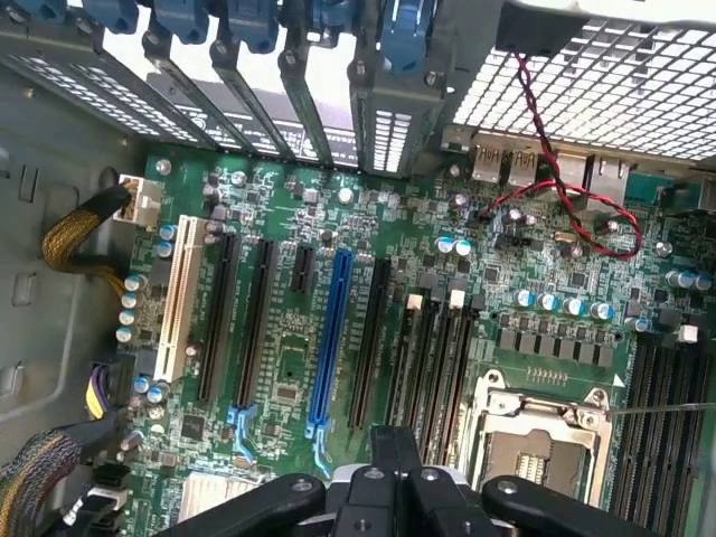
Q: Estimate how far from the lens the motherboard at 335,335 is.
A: ~22.7 centimetres
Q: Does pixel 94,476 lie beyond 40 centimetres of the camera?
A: nope
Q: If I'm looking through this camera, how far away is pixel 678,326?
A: ~22.5 centimetres
